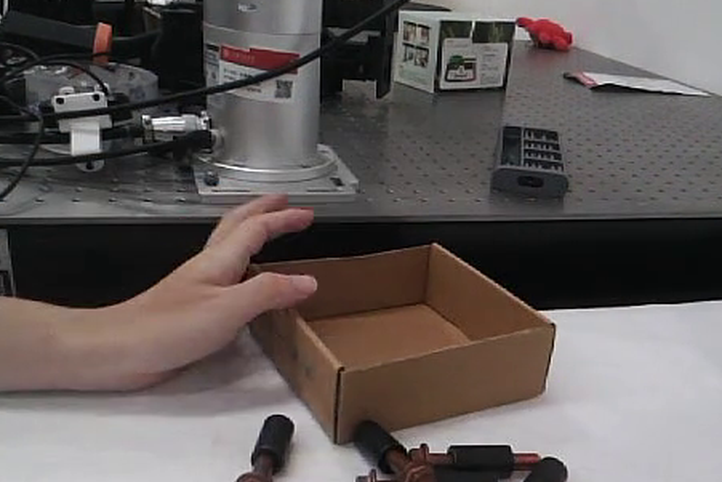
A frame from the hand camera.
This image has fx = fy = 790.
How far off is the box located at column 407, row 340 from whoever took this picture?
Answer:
53.7 centimeters
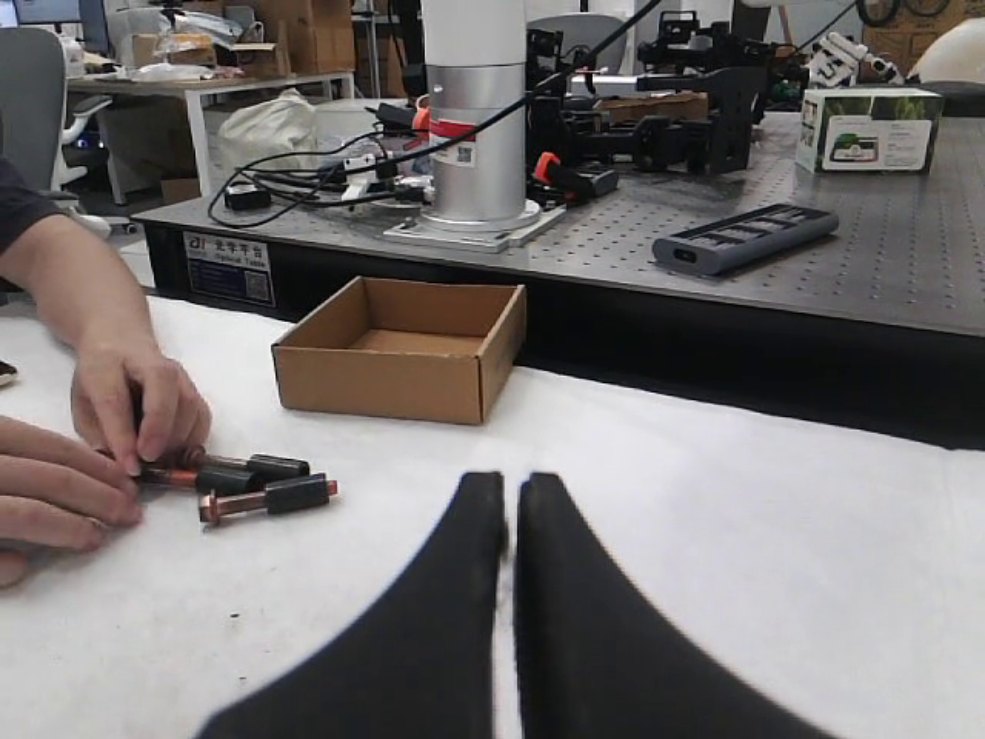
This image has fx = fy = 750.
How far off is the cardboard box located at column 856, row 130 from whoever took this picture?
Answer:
88.1 centimeters
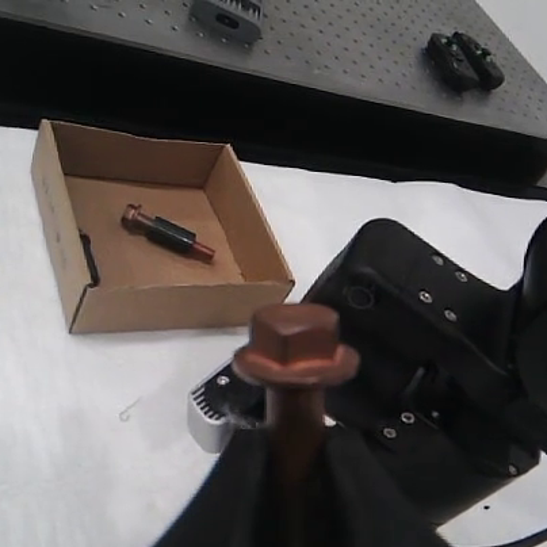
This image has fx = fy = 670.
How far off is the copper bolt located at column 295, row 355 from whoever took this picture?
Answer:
10.0 centimeters
